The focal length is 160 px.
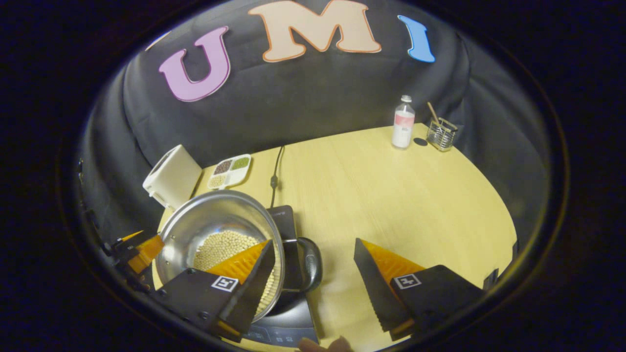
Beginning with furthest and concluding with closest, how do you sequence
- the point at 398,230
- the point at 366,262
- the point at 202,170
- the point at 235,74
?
the point at 202,170
the point at 235,74
the point at 398,230
the point at 366,262

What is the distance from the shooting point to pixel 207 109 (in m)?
0.361

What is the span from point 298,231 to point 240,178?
252mm

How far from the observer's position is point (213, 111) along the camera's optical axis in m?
0.374

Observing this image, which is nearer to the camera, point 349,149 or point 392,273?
point 392,273

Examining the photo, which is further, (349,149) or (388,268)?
(349,149)

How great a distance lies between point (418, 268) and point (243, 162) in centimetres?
53.0

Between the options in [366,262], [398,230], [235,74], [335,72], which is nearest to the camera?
[366,262]

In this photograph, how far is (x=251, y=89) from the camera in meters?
0.366

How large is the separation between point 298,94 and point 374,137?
1.021ft

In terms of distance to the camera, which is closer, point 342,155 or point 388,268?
point 388,268

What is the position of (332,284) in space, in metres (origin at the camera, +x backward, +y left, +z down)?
(-0.216, -0.033, 0.204)

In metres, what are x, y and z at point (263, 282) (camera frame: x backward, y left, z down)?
(-0.094, 0.039, 0.091)

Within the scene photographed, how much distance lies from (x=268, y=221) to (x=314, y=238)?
0.138 m

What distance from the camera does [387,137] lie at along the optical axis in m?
0.508

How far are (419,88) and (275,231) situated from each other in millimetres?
714

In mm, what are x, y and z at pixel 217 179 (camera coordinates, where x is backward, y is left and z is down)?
(-435, 306, -3)

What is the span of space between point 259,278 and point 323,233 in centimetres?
21.8

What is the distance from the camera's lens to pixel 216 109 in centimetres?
37.5

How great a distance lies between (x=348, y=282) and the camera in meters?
0.213

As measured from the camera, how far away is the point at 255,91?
375mm

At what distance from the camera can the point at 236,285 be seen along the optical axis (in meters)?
0.063

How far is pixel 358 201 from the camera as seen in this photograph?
34.0 centimetres
